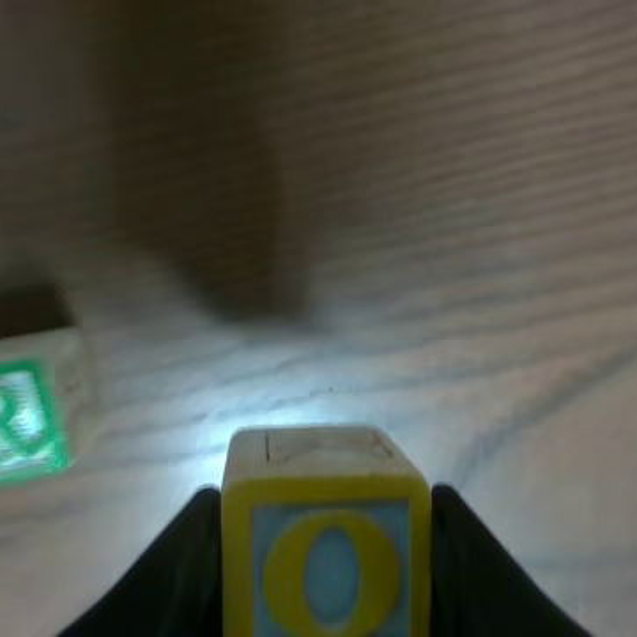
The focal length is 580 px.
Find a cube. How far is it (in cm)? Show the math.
Position in the image: (328, 496)
Endpoints: (223, 531), (429, 531)
Apparent size = 429 - 223 = 206 px
Actual size ≈ 2.8 cm
Depth = focal length * actual size / apparent size = 580 * 2.8 / 206 = 7.9 cm
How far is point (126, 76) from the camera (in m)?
0.14
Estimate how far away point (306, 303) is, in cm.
16.1
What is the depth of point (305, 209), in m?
0.16
